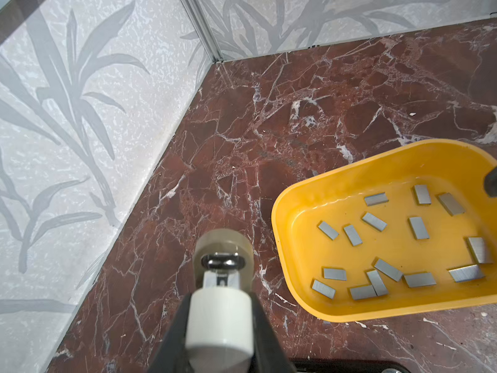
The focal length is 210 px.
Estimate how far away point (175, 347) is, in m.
0.06
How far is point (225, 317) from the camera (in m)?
0.07
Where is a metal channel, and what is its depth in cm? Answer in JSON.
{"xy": [194, 12], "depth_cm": 62.8}
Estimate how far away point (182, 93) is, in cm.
67.0
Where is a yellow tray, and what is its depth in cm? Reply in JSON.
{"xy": [447, 165], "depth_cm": 26.6}
